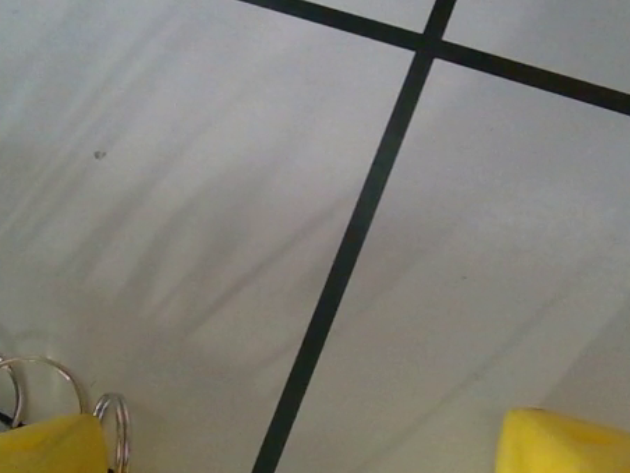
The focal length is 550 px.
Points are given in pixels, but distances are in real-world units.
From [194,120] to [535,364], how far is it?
7.9 centimetres

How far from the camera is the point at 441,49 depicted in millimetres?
109

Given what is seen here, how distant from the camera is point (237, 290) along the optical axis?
0.10 metres

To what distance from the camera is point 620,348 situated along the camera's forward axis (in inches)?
3.80

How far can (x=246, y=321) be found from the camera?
0.10 metres

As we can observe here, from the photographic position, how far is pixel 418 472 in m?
0.10

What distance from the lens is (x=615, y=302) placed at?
9.8cm

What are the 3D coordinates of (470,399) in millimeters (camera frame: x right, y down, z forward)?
(27, 29, 98)

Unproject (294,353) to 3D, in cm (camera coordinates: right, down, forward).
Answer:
(-0.4, 2.2, 10.2)

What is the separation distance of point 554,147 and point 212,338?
0.07 m

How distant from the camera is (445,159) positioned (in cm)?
10.5

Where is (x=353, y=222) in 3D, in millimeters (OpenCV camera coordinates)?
(7, -3, 105)

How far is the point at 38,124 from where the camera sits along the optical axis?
11.5 centimetres

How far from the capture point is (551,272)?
0.327 ft

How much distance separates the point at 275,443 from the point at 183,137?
0.06 metres

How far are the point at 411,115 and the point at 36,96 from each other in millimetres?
80

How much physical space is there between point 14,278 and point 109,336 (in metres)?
0.02
